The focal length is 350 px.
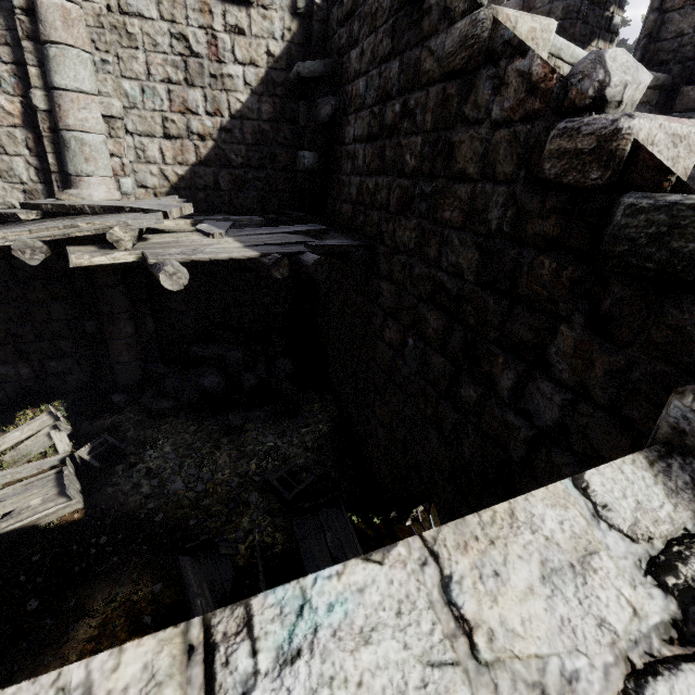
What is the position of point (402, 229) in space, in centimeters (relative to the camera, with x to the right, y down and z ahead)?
(75, -162, 477)

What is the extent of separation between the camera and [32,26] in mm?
5797

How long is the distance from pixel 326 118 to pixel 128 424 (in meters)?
7.73

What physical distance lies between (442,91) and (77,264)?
4.47 meters

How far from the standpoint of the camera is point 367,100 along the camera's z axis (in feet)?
18.0

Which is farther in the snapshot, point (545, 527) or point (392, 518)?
point (392, 518)

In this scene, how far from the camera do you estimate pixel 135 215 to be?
445 centimetres

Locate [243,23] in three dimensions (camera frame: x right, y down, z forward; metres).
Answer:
(-2.05, -6.41, 6.87)

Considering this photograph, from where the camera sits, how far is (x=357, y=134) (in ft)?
19.4

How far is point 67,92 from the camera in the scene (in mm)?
6035

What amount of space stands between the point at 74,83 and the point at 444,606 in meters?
8.85

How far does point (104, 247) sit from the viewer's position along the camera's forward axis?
421 cm

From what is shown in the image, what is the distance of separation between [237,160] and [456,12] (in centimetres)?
567

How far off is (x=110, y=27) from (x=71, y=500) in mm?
8459

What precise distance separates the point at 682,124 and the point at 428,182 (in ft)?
7.53

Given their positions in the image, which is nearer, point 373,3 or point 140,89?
point 373,3

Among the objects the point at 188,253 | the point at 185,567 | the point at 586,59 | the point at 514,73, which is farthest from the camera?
the point at 185,567

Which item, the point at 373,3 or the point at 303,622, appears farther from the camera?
the point at 373,3

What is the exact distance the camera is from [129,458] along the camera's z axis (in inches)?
278

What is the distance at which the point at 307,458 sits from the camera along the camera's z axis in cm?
714

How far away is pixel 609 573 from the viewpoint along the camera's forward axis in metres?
0.76

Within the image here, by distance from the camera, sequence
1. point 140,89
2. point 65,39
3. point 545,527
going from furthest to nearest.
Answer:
point 140,89, point 65,39, point 545,527

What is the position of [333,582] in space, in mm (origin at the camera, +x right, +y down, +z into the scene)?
(-28, 493, 729)
